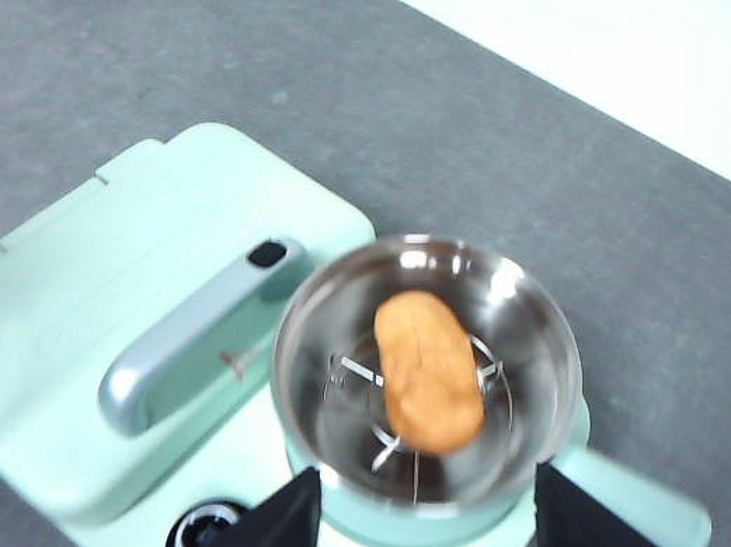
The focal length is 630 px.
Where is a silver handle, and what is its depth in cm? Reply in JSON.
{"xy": [261, 279], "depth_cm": 34.4}
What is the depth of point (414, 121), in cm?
60.2
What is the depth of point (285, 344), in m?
0.312
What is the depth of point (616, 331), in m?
0.505
